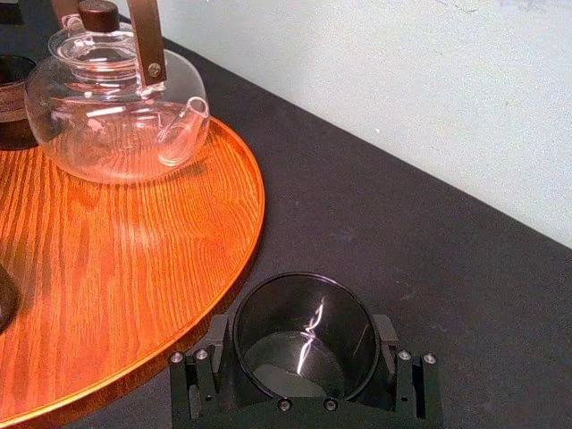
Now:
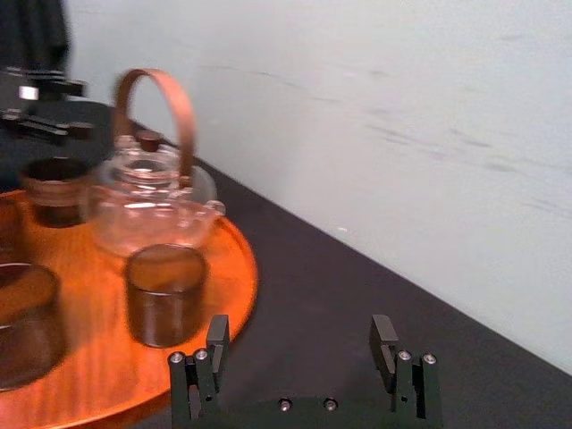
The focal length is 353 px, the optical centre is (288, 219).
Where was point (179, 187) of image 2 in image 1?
[147, 81]
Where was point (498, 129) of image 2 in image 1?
out of view
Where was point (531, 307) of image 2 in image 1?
out of view
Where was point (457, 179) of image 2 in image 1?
[557, 40]
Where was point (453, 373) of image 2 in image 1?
[530, 316]
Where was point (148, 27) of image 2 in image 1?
out of view
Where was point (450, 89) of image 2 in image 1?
out of view
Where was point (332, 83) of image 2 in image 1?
out of view
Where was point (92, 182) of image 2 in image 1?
[38, 85]
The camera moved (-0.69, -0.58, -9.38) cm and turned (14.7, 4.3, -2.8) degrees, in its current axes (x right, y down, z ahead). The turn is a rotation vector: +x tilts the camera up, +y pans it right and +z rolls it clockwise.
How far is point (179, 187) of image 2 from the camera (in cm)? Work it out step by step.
Same point in image 1: (147, 81)
Lens distortion: small
With the camera's turn undone = (147, 81) rotated by (-14.7, -4.3, 2.8) degrees = (130, 168)
Disparity in x = 130 - 179 = -49 px
Pixels from centre = 130 - 288 = -158 px
Depth = (focal length * move right - pixels from centre * move ahead) / disparity = (353 * (-0.69) - (-158) * (-9.38)) / (-49) = (-243.57 - 1482.04) / (-49) = -1725.61 / (-49) = 35.2 cm
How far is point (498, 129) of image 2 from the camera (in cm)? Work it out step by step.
Same point in image 1: out of view, so can't triangulate
Estimated depth ≈ 34.2 cm
